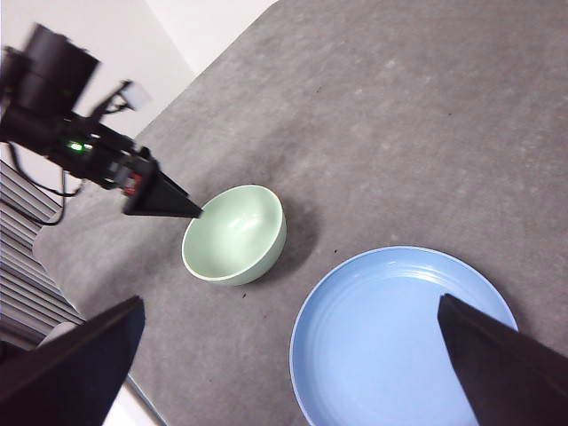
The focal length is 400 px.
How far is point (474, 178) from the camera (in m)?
0.45
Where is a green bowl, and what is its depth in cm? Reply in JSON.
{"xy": [233, 243], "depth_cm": 53.2}
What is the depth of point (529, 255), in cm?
37.9
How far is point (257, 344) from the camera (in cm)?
43.4
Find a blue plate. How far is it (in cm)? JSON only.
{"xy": [369, 361], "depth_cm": 37.4}
